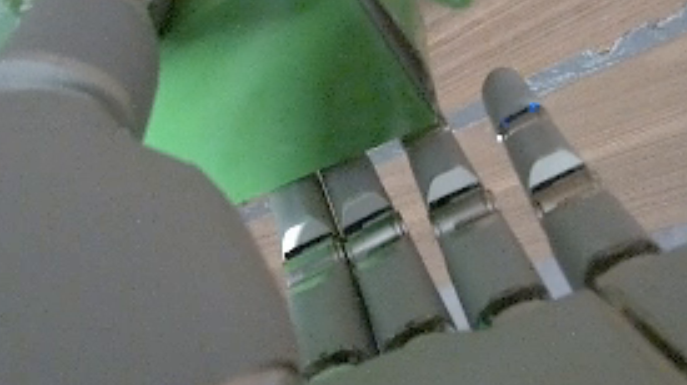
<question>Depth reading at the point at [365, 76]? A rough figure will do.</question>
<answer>Depth: 117 mm.</answer>
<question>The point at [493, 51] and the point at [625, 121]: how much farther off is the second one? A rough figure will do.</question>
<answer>Looks like 58 mm.</answer>
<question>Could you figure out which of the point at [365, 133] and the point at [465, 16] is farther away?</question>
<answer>The more distant is the point at [465, 16].</answer>
